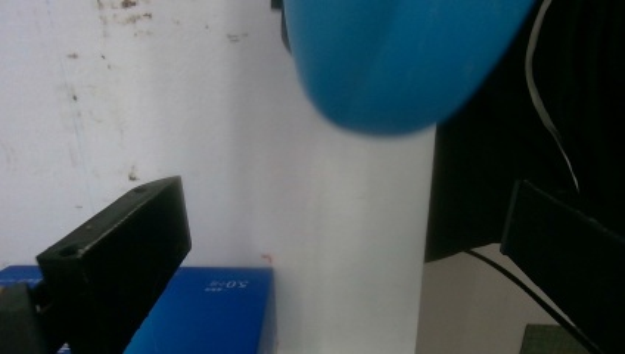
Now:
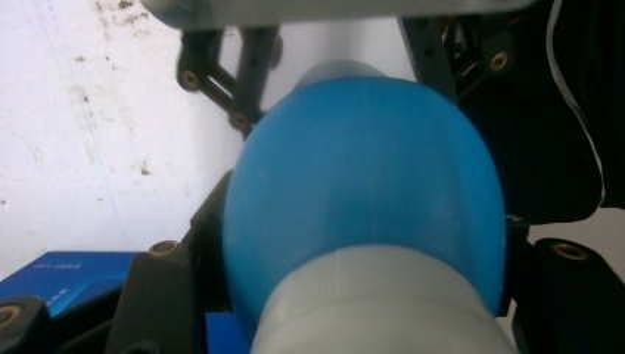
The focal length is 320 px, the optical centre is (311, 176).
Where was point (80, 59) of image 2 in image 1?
[73, 56]
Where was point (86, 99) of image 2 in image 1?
[75, 98]
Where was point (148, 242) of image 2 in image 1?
hidden
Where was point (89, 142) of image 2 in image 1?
[73, 144]
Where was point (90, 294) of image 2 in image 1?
hidden
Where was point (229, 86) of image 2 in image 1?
moved
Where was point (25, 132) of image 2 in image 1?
[0, 130]
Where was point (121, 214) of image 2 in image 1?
hidden
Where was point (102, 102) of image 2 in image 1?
[92, 102]
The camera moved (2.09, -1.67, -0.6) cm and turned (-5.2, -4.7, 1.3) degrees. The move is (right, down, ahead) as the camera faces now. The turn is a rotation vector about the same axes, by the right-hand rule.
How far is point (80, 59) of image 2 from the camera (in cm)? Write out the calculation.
Same point in image 1: (73, 56)
Lens distortion: small
Without the rotation = (73, 56) rotated by (5.2, 4.7, -1.3) degrees = (101, 35)
Shift in y = 35 - 59 = -24 px
Pixels from centre = 35 - 176 = -141 px
Depth = (focal length * move down - pixels from centre * move ahead) / shift = (320 * (-1.67) - (-141) * (-0.6)) / (-24) = (-534.4 - 84.6) / (-24) = -619 / (-24) = 25.8 cm
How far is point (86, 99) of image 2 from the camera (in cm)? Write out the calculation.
Same point in image 1: (75, 98)
Lens distortion: small
Without the rotation = (75, 98) rotated by (5.2, 4.7, -1.3) degrees = (106, 77)
Shift in y = 77 - 99 = -22 px
Pixels from centre = 77 - 176 = -99 px
Depth = (focal length * move down - pixels from centre * move ahead) / shift = (320 * (-1.67) - (-99) * (-0.6)) / (-22) = (-534.4 - 59.4) / (-22) = -593.8 / (-22) = 27.0 cm
